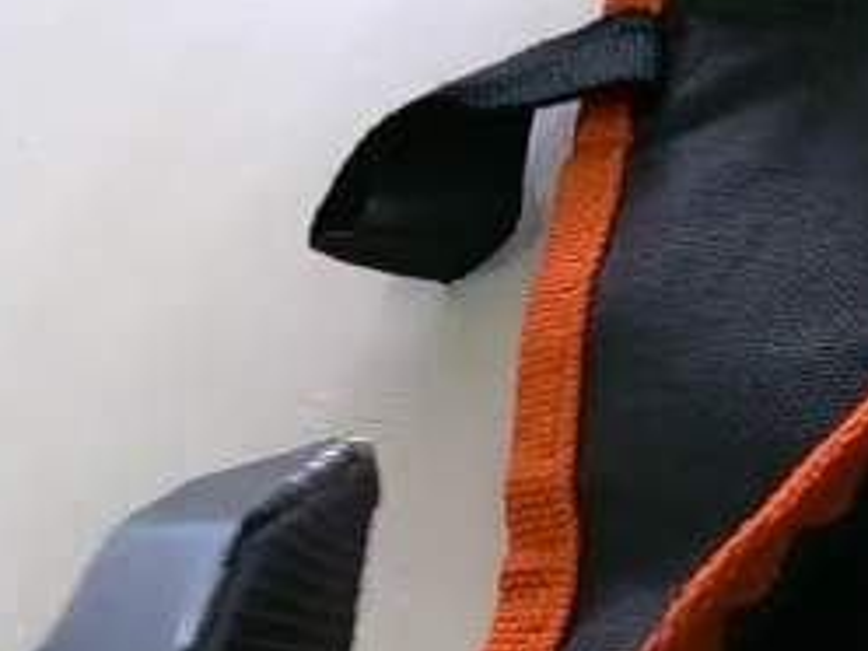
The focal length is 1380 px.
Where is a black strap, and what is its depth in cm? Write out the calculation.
Location: (456, 148)
Edges: (365, 268), (579, 28)
Size in pixels = √((579 - 365)² + (268 - 28)²) = 322 px
True size ≈ 4.5 cm
Distance = focal length · true size / size in pixels = 1380 · 4.5 / 322 = 19.3 cm
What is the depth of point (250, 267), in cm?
21.7
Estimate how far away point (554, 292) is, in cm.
17.6
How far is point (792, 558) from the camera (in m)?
0.133
